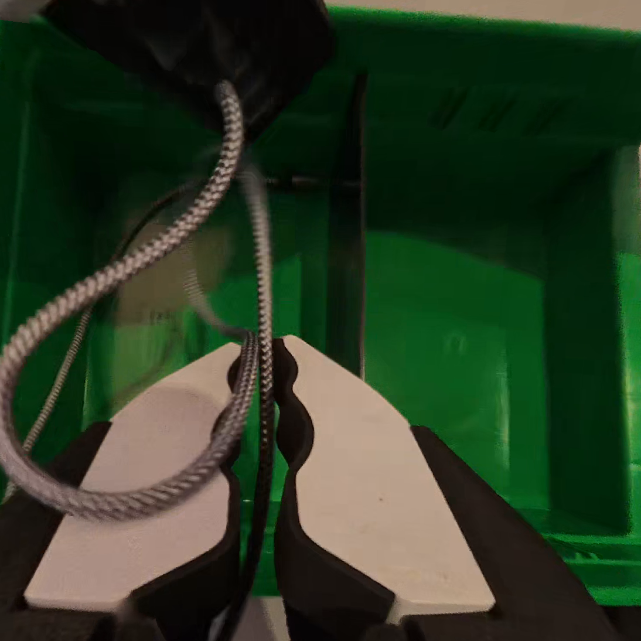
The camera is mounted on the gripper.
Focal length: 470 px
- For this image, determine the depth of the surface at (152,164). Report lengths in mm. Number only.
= 265
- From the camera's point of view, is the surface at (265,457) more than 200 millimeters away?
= No
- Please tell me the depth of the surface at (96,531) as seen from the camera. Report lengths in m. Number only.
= 0.065
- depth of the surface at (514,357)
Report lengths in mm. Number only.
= 288
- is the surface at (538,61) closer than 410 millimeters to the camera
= Yes
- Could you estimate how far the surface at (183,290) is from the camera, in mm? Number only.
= 261
